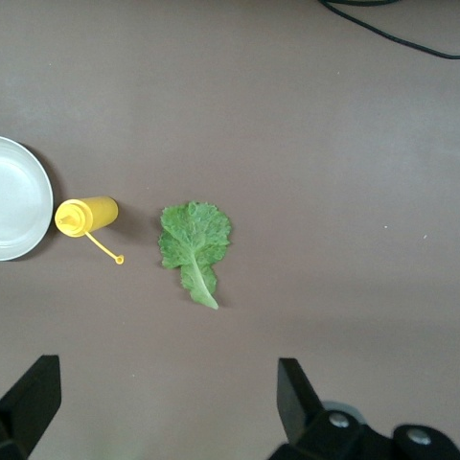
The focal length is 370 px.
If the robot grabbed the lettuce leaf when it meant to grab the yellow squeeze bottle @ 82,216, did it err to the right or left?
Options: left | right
right

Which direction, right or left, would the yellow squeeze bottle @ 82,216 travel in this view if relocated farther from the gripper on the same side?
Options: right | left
left

